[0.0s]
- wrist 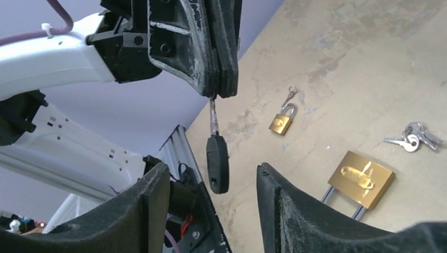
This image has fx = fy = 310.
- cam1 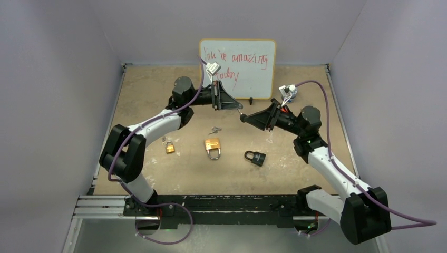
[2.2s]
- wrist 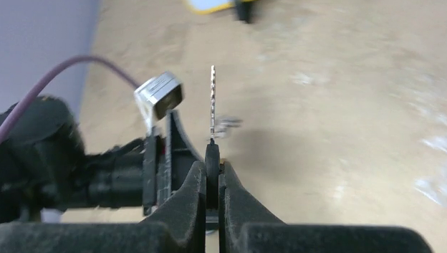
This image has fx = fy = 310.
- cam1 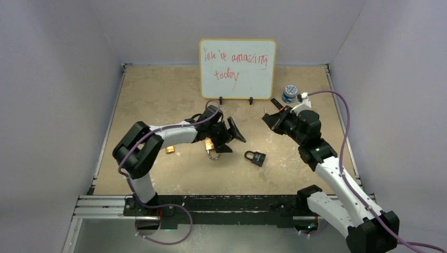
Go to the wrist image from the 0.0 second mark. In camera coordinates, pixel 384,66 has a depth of 0.439 m.
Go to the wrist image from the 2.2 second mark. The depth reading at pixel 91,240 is 0.033 m.
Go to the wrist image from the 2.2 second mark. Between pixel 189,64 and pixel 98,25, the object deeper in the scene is pixel 98,25.
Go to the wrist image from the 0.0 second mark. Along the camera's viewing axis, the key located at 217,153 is 0.147 m out.
